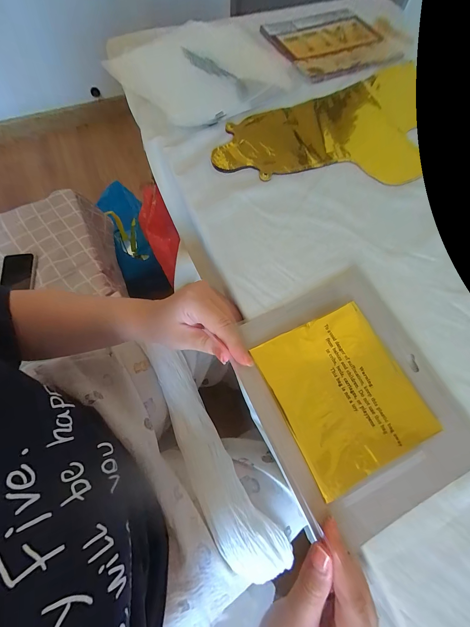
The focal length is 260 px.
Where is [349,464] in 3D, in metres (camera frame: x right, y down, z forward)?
(0.091, 0.120, 0.206)

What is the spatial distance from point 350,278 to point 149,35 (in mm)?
548

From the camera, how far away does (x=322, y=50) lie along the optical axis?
0.451 metres

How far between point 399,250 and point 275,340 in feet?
0.608

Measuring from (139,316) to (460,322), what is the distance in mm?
342

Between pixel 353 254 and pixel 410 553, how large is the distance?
26.4 cm

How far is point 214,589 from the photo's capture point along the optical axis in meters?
0.333

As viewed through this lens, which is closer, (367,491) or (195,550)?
(367,491)

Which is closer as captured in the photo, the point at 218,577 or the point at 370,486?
the point at 370,486

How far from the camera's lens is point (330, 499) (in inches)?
7.84

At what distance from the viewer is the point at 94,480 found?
257 millimetres

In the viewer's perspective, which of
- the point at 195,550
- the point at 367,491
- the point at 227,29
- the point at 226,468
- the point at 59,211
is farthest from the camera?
the point at 59,211

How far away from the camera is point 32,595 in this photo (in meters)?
0.179

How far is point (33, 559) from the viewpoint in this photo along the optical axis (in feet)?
0.628

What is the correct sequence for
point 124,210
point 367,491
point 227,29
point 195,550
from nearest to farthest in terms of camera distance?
point 367,491, point 195,550, point 227,29, point 124,210

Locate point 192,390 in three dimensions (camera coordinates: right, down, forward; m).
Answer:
(-0.072, 0.131, 0.449)

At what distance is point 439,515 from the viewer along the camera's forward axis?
0.202m

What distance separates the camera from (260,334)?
0.824ft

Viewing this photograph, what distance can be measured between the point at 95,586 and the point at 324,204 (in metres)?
0.424

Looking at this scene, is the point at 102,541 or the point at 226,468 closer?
the point at 102,541

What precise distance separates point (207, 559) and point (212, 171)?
49.2 cm

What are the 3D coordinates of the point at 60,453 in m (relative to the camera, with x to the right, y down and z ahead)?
(-0.168, 0.134, 0.254)

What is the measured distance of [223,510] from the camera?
14.10 inches
